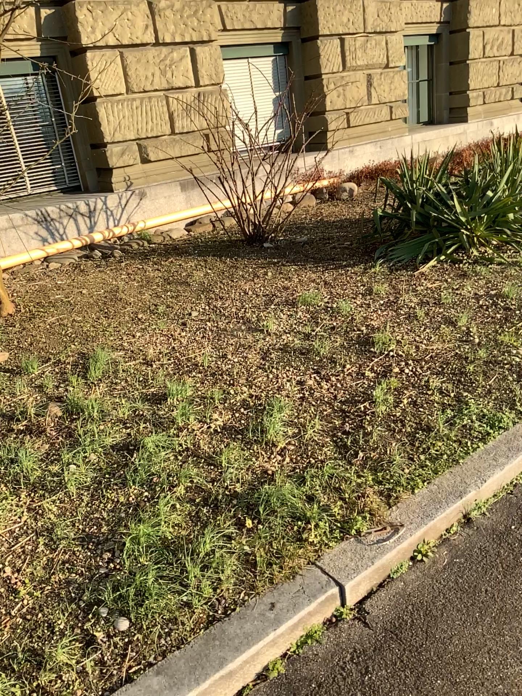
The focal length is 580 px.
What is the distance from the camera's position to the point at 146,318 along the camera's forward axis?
159 inches

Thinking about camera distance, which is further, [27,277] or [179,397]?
[27,277]

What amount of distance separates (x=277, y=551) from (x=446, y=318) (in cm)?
223

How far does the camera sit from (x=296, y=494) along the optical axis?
2.18m

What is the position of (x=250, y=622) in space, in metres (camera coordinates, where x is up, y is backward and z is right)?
(-0.83, -1.69, -0.03)

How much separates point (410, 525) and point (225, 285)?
295 cm

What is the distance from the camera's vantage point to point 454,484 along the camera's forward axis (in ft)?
7.25

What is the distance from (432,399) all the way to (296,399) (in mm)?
654

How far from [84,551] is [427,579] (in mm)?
1182

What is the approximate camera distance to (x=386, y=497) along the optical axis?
2150 millimetres

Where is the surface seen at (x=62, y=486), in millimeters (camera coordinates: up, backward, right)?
(-598, -2352, -806)

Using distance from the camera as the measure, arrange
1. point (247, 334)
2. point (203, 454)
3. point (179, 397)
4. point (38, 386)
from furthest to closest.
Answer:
1. point (247, 334)
2. point (38, 386)
3. point (179, 397)
4. point (203, 454)

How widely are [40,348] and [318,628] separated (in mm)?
2547

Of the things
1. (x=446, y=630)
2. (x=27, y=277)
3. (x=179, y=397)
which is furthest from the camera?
(x=27, y=277)

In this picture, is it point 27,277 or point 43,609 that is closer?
point 43,609

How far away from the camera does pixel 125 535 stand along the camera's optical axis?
2066 mm

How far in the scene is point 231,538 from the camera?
2.00 metres

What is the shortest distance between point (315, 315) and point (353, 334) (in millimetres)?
425

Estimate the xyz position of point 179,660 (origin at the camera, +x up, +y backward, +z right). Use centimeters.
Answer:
(-89, -161, -22)

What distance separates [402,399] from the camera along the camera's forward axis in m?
2.78

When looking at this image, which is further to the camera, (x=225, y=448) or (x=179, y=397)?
(x=179, y=397)

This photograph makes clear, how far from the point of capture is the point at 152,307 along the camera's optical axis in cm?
424

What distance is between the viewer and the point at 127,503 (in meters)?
2.24
